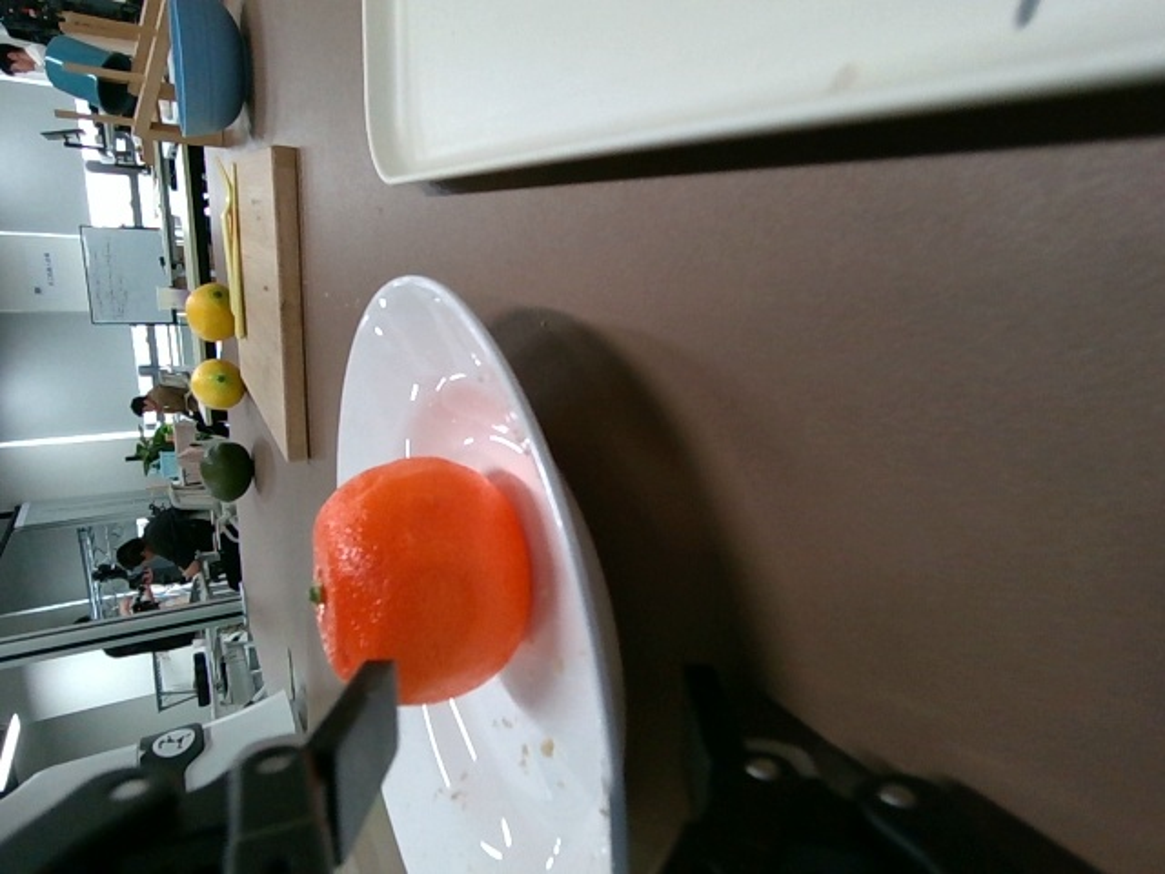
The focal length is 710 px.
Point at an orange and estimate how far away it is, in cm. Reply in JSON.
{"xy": [428, 576], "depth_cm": 18.5}
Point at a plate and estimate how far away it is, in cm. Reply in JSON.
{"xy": [541, 459], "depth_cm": 13.6}
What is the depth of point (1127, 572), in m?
0.082
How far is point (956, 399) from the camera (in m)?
0.099
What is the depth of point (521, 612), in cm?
20.1
